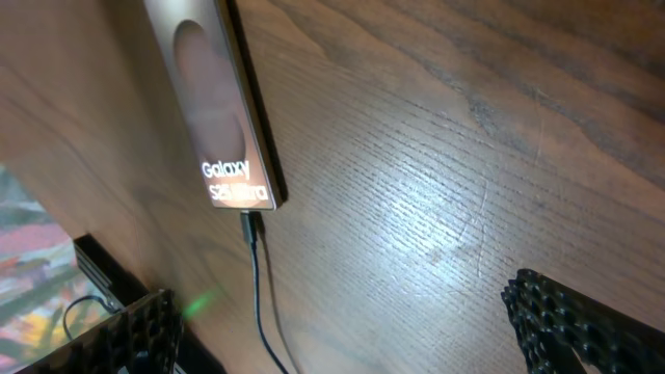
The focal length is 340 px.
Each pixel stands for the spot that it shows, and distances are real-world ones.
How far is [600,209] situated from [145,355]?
167 millimetres

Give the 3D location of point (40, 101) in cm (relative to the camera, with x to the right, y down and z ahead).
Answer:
(-37.2, -10.8, 42.9)

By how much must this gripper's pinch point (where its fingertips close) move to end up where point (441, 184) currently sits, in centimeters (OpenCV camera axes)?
(5.6, -3.5, 7.3)

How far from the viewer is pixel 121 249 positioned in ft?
1.48

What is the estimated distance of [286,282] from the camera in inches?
10.53

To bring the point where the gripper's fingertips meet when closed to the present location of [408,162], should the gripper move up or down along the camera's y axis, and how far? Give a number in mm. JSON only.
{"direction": "up", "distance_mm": 47}

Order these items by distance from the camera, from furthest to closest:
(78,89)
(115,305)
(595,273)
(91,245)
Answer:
(91,245), (115,305), (78,89), (595,273)

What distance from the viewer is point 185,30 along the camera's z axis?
0.728 feet

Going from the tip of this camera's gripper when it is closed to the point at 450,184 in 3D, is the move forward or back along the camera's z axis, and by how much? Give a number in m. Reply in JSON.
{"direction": "forward", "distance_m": 0.071}

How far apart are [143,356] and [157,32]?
9.05 inches

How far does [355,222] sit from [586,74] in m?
0.13

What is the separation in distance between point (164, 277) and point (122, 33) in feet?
0.88

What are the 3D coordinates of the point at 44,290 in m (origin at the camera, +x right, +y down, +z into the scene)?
(-0.829, 0.305, 0.970)

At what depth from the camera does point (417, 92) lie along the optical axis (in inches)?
6.27

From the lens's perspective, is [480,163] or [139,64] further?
[139,64]

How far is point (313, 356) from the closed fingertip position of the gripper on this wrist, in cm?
21.8

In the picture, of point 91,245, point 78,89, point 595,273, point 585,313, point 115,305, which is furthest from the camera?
point 91,245

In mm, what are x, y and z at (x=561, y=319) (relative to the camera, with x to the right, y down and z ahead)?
(50, 29, 72)

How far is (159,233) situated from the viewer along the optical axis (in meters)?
0.37

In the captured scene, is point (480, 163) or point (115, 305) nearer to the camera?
point (480, 163)

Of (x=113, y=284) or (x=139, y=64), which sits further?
(x=113, y=284)

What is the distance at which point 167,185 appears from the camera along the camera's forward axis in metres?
0.32

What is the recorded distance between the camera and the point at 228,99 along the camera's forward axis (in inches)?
8.67

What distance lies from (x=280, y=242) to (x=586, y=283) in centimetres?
18.5

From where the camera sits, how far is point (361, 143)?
18.5 cm

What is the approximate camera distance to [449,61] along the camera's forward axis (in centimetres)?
14.7

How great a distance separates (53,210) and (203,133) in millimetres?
497
